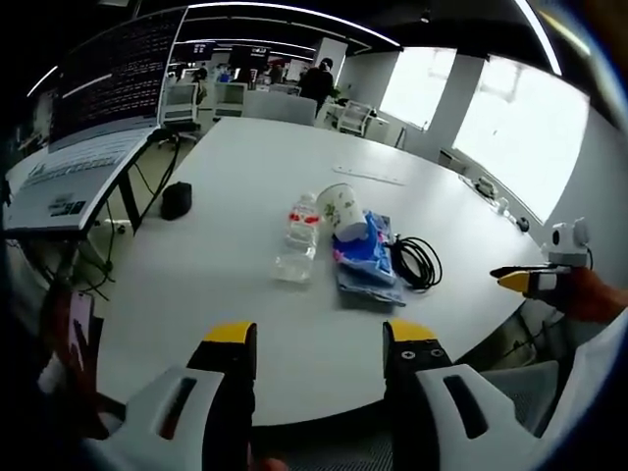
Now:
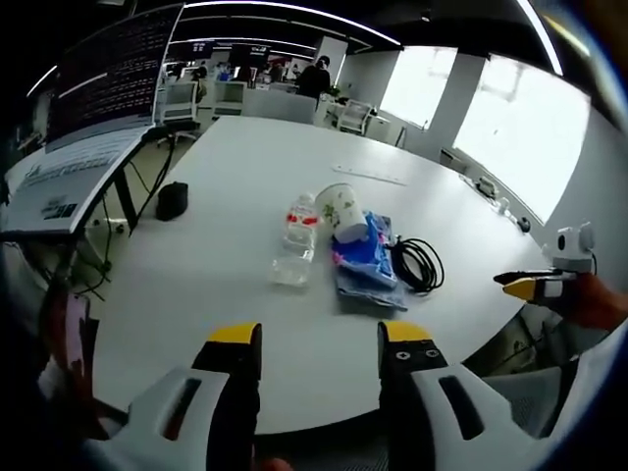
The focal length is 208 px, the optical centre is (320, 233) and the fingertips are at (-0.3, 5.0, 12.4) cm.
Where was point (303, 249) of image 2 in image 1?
[305, 246]
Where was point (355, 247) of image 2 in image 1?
[355, 246]
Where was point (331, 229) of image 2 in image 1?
[331, 227]
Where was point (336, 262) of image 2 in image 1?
[336, 259]
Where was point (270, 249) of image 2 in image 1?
[272, 247]
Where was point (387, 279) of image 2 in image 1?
[386, 275]
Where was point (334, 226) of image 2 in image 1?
[334, 225]
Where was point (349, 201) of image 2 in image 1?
[350, 201]
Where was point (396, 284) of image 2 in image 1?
[395, 280]
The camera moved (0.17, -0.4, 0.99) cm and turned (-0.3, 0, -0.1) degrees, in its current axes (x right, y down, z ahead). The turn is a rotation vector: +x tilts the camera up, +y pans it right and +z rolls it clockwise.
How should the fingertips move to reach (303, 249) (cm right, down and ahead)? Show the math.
Same point in image 1: (305, 246)
Lens distortion: small
Corrected for the turn = (305, 246) rotated by (0.3, 0, 0.1) degrees = (305, 245)
Shift in y = 245 - 249 = -4 px, too small to triangulate
Estimated depth ≈ 30.2 cm
Right of the camera = (x - centre x) · depth / focal length = (303 - 320) · 30.2 / 208 = -2.5 cm
Down from the camera = (y - centre y) · depth / focal length = (249 - 233) · 30.2 / 208 = 2.3 cm
Offset = (right, down, depth) - fingertips = (-2.5, 2.3, 30.2) - (-0.3, 5.0, 12.4) = (-2.2, -2.7, 17.8) cm
Would the fingertips close on that exact spot? no
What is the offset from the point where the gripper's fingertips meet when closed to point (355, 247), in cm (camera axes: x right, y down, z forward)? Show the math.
Same point in image 1: (355, 246)
Lens distortion: small
Corrected for the turn = (355, 246) rotated by (0.3, 0, 0.1) degrees = (355, 245)
Shift in y = 245 - 247 = -2 px, too small to triangulate
Estimated depth ≈ 32.2 cm
Right of the camera ≈ 5.6 cm
Down from the camera ≈ 2.2 cm
Offset = (right, down, depth) - fingertips = (5.6, 2.2, 32.2) - (-0.3, 5.0, 12.4) = (5.9, -2.8, 19.8) cm
Would the fingertips close on that exact spot? no
